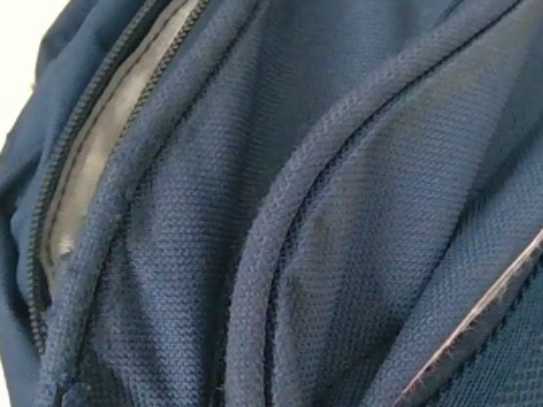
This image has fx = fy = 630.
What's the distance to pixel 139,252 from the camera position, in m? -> 0.114 meters
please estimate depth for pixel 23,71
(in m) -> 0.308 meters
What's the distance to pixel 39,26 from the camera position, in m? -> 0.312 meters
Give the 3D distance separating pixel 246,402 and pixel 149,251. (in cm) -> 4.1 centimeters
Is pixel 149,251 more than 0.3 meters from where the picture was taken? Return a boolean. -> false
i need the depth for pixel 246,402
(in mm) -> 83 millimeters
